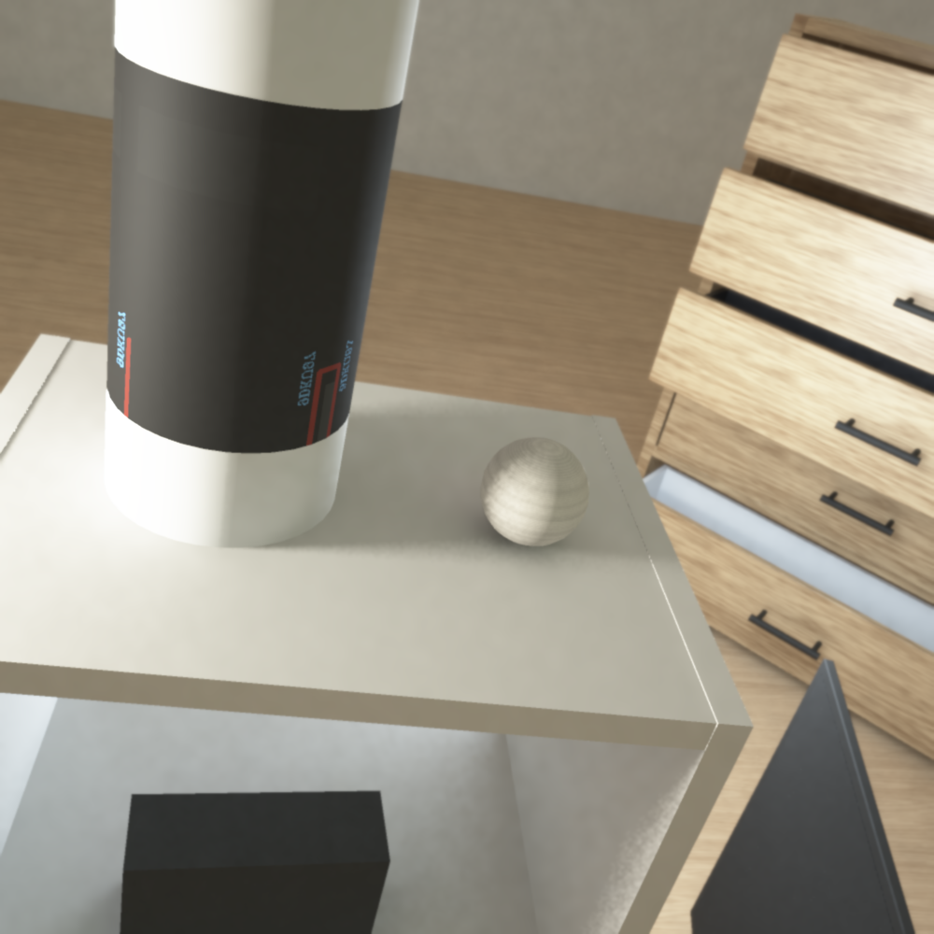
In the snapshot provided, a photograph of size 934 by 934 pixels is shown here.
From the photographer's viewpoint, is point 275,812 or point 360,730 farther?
point 360,730

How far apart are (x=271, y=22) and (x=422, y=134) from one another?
3075mm

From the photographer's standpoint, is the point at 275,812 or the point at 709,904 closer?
the point at 275,812

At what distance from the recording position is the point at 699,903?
0.890m

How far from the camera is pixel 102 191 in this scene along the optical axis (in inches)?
97.57

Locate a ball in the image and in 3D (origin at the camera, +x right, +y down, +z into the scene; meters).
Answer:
[534,491], at (0.025, 0.009, 0.363)

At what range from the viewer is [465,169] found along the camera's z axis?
10.684 feet

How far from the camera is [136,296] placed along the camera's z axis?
30.8 cm

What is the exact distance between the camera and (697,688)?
33.7cm

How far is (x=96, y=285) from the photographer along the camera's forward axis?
6.563ft

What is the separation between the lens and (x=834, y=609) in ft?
4.237

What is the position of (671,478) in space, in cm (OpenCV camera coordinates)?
(32.8, 1.9, 156.8)

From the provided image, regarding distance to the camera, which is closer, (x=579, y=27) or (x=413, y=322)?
(x=413, y=322)

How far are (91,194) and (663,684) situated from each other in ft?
8.040

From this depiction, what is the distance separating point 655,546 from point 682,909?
75.9 cm

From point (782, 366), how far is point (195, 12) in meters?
1.065

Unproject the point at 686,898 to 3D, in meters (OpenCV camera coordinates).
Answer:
(0.232, 0.455, 1.030)

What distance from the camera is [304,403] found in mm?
330
